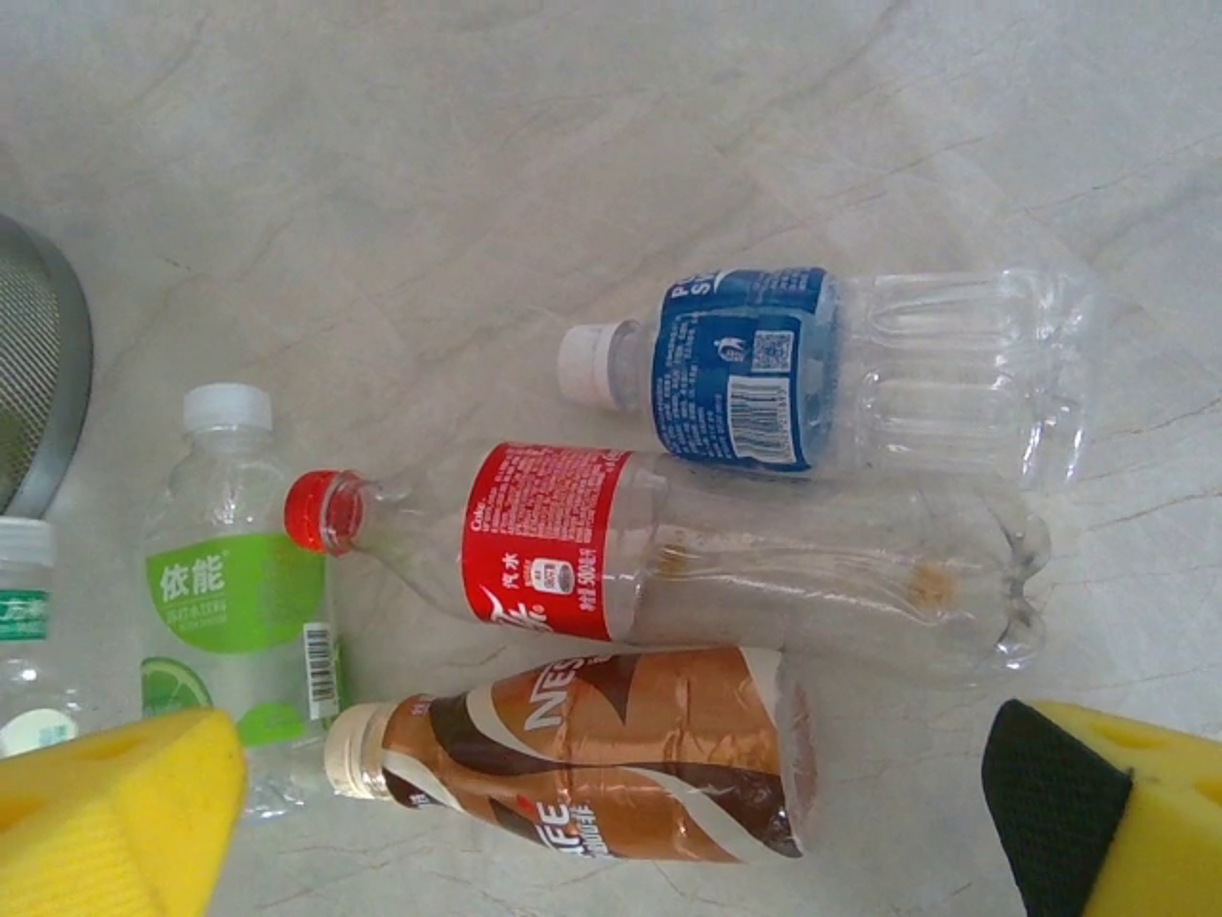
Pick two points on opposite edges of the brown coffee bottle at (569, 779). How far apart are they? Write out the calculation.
True span ~ 5.5 cm
Edges: (569, 660), (569, 853)
Span in the image = 853 - 660 = 193 px
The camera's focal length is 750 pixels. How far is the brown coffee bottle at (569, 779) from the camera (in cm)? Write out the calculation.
Depth = focal length * true span / span in the image = 750 * 5.5 / 193 = 21.4 cm
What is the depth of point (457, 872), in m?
0.272
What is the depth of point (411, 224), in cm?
33.3
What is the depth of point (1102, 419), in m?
0.244
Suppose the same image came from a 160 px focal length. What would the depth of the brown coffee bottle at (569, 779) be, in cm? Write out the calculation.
Depth = focal length * true span / span in the image = 160 * 5.5 / 193 = 4.6 cm
